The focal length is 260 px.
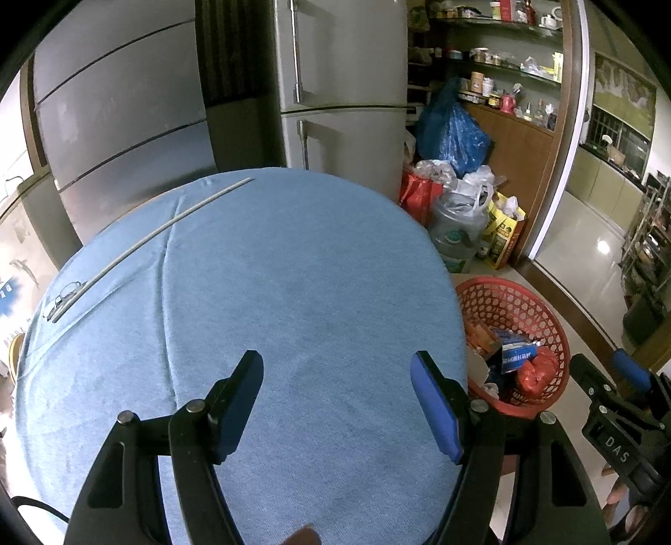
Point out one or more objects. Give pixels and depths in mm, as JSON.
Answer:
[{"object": "blue tablecloth", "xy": [273, 294], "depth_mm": 303}, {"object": "basket", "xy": [503, 302], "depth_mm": 393}, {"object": "thin white rod", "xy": [159, 231], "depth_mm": 430}]

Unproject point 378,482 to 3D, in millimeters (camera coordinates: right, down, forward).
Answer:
(34, 154, 160)

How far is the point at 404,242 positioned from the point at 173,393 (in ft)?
1.168

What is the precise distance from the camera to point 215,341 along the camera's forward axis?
0.257 meters

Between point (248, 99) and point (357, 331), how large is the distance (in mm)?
1410

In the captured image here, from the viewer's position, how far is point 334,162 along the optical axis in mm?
871

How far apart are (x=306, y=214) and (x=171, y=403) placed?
1.155ft

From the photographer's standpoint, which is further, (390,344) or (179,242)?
(179,242)

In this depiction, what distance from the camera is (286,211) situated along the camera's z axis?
0.442 metres

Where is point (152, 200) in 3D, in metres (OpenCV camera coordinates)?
(-0.517, -0.245, 0.564)

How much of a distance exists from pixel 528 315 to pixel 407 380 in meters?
0.316

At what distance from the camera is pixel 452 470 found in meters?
0.160

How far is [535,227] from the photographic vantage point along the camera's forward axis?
1043 millimetres

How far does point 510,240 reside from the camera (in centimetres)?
104.2

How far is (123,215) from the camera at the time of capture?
0.530 meters

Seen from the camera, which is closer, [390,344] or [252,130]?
[390,344]

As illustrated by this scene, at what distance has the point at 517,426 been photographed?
6.2 centimetres

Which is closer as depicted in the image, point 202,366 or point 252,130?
point 202,366
